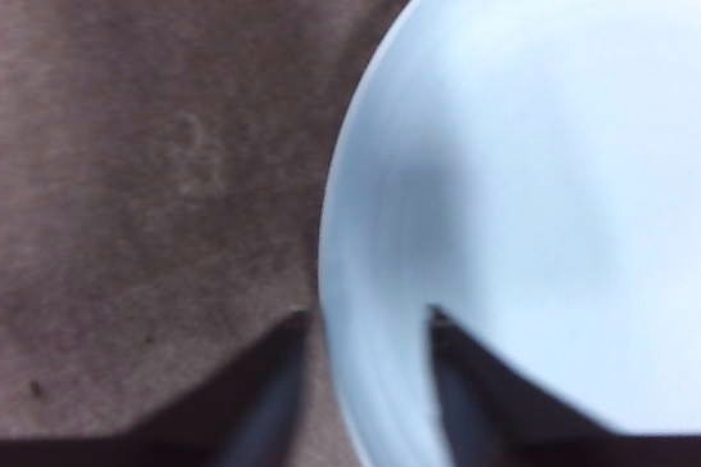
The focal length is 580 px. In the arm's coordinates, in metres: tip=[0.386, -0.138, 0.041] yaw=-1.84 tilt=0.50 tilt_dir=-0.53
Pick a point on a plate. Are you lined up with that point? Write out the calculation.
Plate: pixel (551, 193)
Where the gripper would land: (359, 319)
Gap right in the picture ≈ 0.059 m
Gap up in the picture ≈ 0.035 m
Picture right, in the arm's axes = (cos(yaw), sin(yaw)) = (cos(-1.84), sin(-1.84)) = (-0.266, -0.964)
Picture up, in the arm's axes = (-sin(yaw), cos(yaw)) = (0.964, -0.266)
Move = gap right × picture right + gap up × picture up = 0.059 × (-0.266, -0.964) + 0.035 × (0.964, -0.266) = (0.018, -0.066) m
Goal = tip + move = (0.386, -0.138) + (0.018, -0.066) = (0.404, -0.204) m
Length of the move = √(0.018² + (-0.066)²) = 0.068 m
Lined up (within 0.02 m)? 0.068 ≥ 0.02, so no
